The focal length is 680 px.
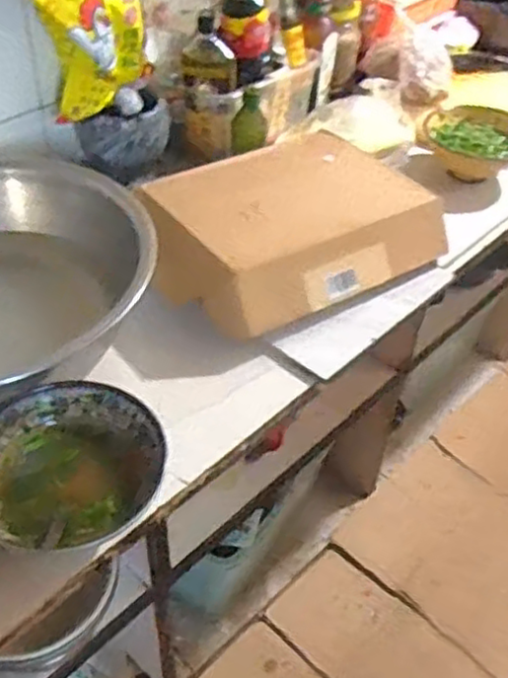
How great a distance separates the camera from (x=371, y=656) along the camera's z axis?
1411mm

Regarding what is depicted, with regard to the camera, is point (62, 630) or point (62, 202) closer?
point (62, 630)

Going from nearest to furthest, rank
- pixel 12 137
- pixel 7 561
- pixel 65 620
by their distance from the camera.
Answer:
pixel 7 561
pixel 65 620
pixel 12 137

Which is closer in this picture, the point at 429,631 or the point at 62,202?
the point at 62,202

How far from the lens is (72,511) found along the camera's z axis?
0.632 m

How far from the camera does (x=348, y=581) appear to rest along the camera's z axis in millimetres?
1496

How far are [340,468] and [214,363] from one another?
2.678 feet

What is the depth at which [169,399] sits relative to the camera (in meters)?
0.805

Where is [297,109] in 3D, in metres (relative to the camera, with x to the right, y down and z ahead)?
(0.075, -0.406, 1.215)

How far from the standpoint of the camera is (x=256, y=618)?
1.418 metres

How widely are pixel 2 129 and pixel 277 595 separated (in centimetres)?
106.4

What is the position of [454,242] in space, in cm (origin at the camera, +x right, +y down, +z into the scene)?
(29.2, -14.2, 102.4)

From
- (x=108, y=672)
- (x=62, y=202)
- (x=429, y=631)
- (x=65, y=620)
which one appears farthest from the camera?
(x=429, y=631)

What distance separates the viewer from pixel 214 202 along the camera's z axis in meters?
0.918

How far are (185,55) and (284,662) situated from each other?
45.00 inches

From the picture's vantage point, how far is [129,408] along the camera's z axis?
0.725m

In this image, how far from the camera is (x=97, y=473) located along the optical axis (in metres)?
0.669

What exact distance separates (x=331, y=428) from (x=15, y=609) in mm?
737

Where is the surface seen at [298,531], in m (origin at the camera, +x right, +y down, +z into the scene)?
(0.097, 0.428, 1.525)

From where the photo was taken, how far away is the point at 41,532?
0.618 m

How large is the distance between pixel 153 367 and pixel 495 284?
1.022 metres

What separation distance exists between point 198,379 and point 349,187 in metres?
0.379
